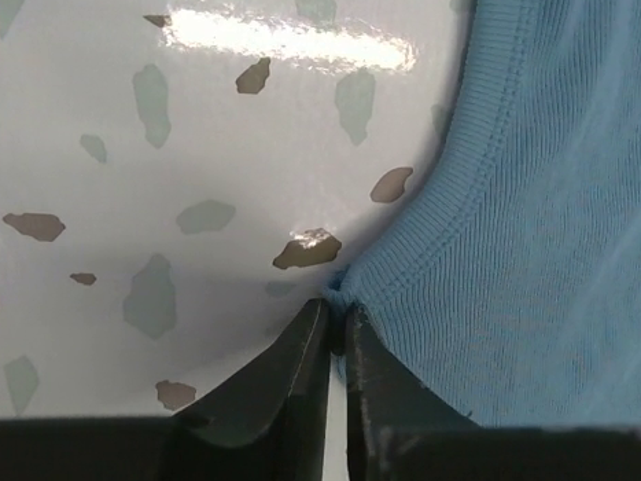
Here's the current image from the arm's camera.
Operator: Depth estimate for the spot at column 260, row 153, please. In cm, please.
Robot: Maybe 13.3 cm.
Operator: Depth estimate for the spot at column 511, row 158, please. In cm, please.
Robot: Maybe 15.5 cm.
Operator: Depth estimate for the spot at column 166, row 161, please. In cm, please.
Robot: Maybe 12.6 cm.
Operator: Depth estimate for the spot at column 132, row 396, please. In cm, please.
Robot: Maybe 14.3 cm.
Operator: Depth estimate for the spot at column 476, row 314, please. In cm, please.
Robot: Maybe 17.0 cm.
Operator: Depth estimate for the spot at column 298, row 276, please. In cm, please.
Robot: Maybe 14.9 cm.
